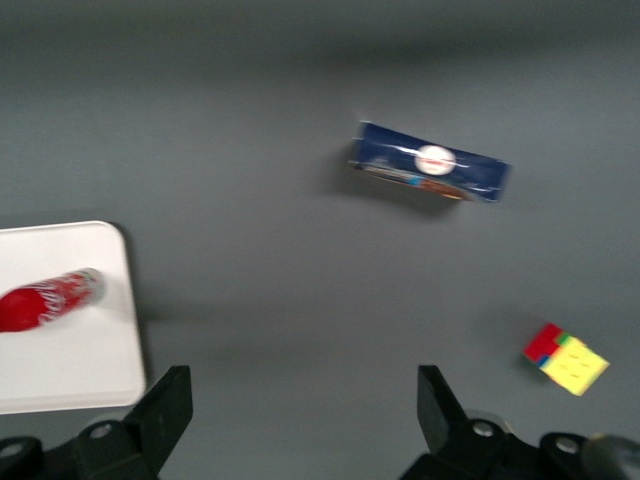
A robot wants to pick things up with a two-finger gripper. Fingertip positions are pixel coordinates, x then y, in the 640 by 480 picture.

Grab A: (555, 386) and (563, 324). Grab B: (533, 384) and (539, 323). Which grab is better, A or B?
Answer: A

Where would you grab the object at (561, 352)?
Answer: [[548, 382], [575, 331]]

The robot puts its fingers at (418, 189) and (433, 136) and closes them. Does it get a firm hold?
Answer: Yes

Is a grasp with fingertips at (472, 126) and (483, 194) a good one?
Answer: No

